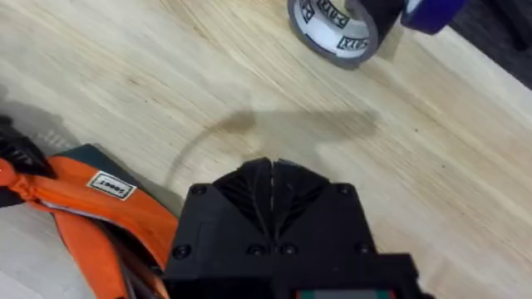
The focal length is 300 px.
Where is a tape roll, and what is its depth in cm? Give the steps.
Pixel: (429, 15)
Edge pixels: (402, 17), (453, 17)
Size in the image = 453 − 402 = 51 px
Physical size ≈ 3.8 cm
Distance = focal length × physical size / size in the image = 300 × 3.8 / 51 = 22.4 cm
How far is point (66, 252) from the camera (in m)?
0.32
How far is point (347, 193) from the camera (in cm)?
15.8
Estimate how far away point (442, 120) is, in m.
0.35
